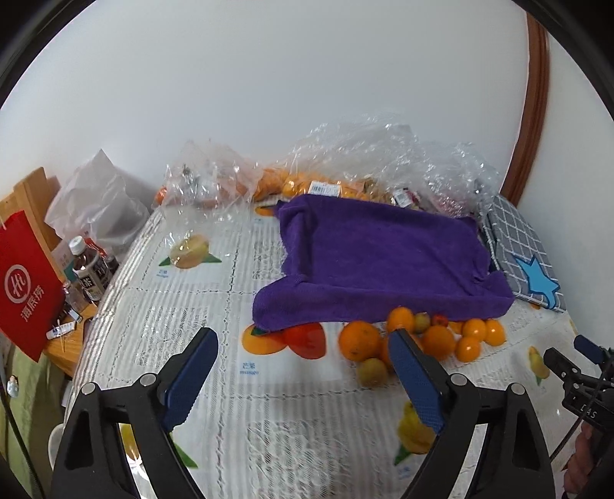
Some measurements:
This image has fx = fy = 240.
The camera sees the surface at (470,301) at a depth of 9.3 in.
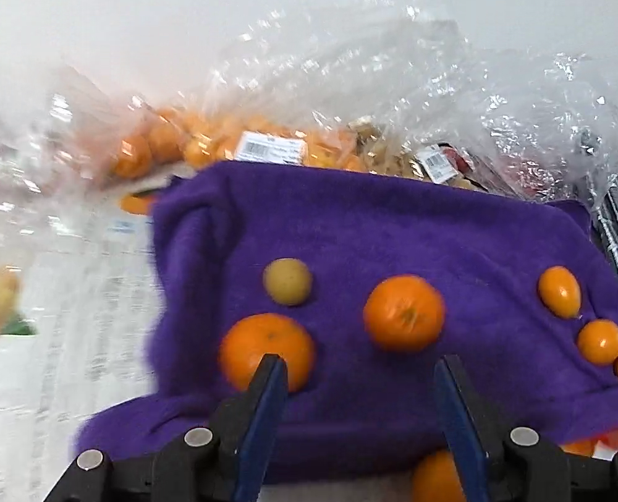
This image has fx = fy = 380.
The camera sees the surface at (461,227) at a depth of 12.1 in.
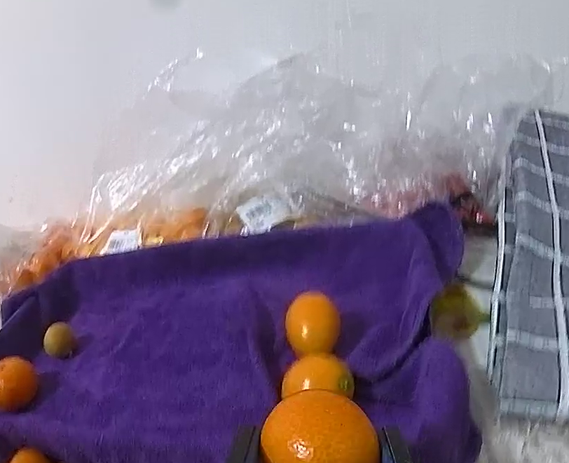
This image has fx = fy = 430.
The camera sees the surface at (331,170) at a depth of 15.5 in.
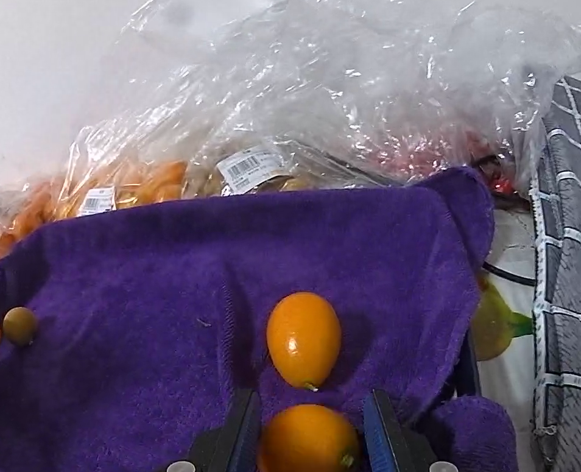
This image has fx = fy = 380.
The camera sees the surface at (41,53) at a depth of 14.0 in.
